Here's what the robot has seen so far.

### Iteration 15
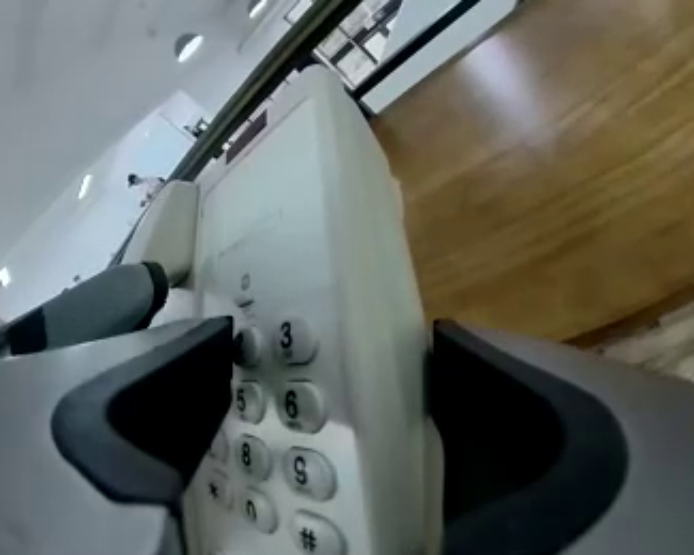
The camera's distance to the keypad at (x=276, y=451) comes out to 95 mm.
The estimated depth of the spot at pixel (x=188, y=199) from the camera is 132 mm.

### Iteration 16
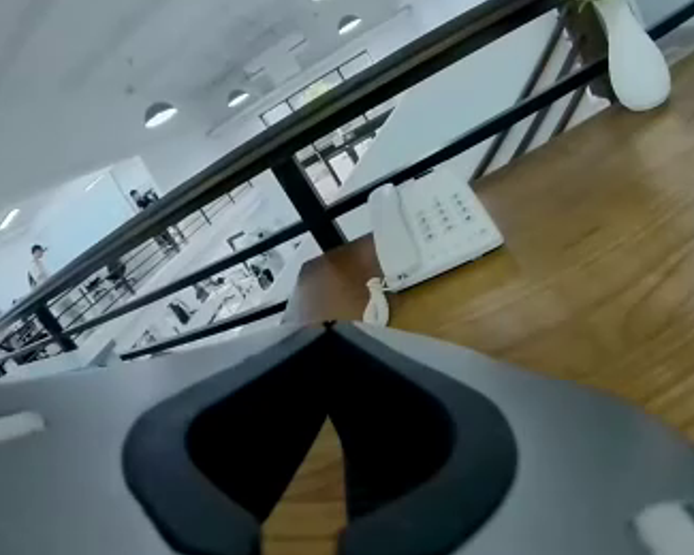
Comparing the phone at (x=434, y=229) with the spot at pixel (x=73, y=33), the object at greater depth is the spot at pixel (x=73, y=33).
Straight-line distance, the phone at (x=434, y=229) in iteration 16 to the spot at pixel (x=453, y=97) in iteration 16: 2033 mm.
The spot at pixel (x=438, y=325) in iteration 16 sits 488 mm from the camera.
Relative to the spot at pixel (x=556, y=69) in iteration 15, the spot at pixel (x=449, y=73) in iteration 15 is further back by 280 mm.
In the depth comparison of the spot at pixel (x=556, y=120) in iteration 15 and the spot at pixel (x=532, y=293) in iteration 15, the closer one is the spot at pixel (x=532, y=293) in iteration 15.
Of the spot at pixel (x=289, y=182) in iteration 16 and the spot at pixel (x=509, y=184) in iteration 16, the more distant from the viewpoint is the spot at pixel (x=289, y=182) in iteration 16.
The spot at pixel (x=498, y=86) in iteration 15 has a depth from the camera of 523 mm.
